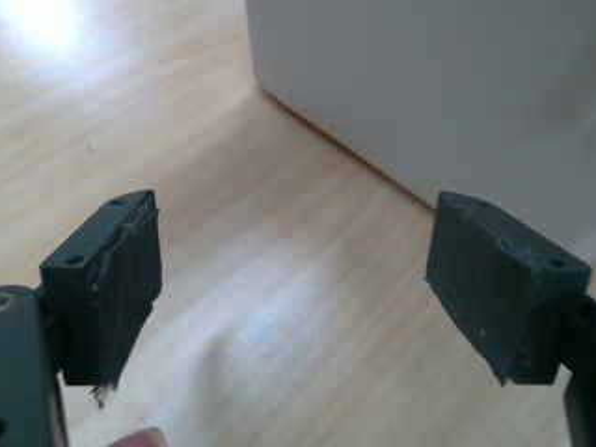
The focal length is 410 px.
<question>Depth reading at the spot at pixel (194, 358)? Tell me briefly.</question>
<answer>That's 13.7 cm.</answer>
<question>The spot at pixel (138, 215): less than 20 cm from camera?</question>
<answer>yes</answer>
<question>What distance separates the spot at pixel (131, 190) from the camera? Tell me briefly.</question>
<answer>Somewhere near 17.2 cm.</answer>
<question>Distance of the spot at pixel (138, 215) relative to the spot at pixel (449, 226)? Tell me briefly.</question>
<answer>Roughly 7.4 cm in a straight line.</answer>
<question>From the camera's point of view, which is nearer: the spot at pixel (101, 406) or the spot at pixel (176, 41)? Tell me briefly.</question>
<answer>The spot at pixel (101, 406) sits closer.</answer>
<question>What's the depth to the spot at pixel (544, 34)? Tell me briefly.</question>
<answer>About 9.7 cm from the camera.</answer>
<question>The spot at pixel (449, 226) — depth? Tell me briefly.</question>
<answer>Close to 10.0 cm.</answer>
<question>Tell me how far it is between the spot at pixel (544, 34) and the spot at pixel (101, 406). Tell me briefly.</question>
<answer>Looks like 16.2 cm.</answer>
